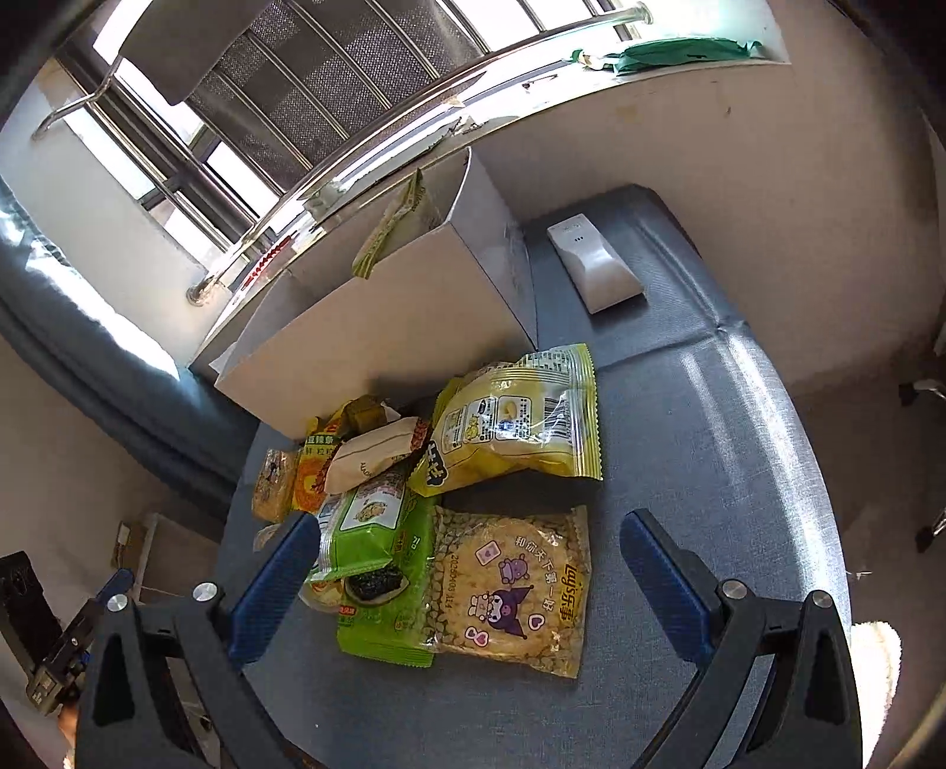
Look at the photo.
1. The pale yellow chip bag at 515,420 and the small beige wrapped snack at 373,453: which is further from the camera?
the small beige wrapped snack
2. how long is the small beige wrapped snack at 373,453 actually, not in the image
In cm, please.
approximately 7.6 centimetres
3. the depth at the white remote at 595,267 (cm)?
approximately 24.1 centimetres
